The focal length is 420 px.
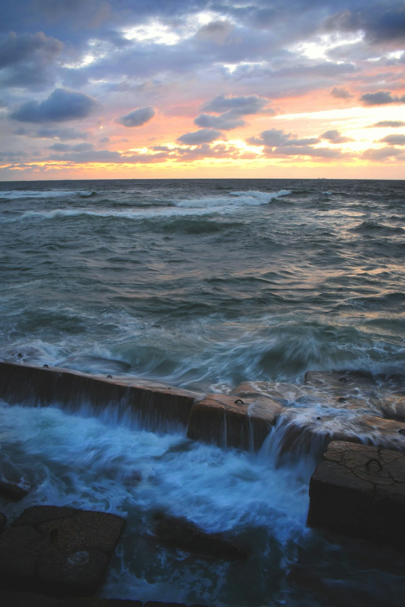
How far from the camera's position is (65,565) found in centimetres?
215

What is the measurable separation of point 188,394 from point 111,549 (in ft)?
5.73

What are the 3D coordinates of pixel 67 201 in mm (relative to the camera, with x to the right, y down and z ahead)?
(-11045, -8329, 33969)

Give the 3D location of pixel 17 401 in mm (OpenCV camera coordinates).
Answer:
(-1871, 992, 4195)

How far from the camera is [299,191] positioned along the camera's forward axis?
49.1 metres

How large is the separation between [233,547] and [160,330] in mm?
4298

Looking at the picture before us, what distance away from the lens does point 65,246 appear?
1412cm

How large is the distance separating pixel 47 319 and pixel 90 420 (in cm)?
328

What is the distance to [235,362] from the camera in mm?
5359

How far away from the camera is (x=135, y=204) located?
31.1 m

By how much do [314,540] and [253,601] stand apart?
2.03 feet

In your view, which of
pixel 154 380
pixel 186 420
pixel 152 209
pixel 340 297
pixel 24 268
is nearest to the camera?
pixel 186 420

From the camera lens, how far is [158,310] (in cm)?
749

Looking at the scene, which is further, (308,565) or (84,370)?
(84,370)

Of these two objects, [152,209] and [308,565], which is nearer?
[308,565]

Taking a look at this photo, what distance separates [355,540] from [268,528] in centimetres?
54

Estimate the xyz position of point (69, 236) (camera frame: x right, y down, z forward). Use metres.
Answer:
(-5.20, -2.62, 16.25)

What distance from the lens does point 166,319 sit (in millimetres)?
7082

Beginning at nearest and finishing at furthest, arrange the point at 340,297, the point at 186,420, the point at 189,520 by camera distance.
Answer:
the point at 189,520 → the point at 186,420 → the point at 340,297

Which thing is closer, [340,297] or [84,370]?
[84,370]

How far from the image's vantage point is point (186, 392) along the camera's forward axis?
13.4 ft

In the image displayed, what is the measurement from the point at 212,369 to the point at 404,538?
9.83 feet

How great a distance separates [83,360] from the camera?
5.25 metres
